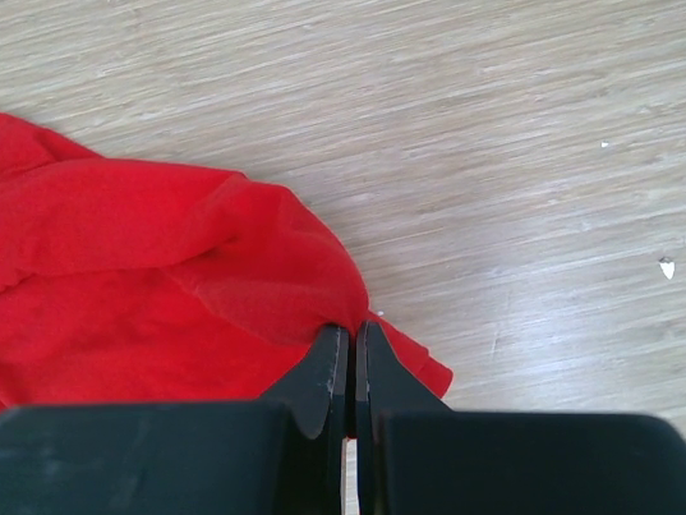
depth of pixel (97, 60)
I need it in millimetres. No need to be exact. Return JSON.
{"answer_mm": 380}
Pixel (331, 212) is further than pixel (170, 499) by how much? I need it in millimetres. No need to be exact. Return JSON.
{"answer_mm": 315}
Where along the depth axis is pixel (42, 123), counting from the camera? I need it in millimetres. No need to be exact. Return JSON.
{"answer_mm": 381}
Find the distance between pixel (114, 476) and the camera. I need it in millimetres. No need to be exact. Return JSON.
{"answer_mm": 32}
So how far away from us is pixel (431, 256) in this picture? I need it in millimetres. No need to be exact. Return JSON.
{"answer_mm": 334}
